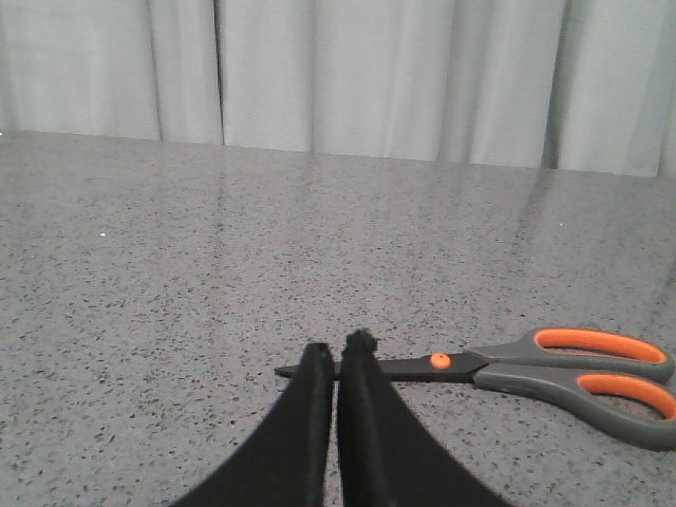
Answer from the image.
how far sideways is the scissors located at (597, 361) from the tool tip Roughly 13.4 cm right.
How far past the fingertips, in the pointing direction, is the scissors located at (597, 361)? Looks like 12.8 cm.
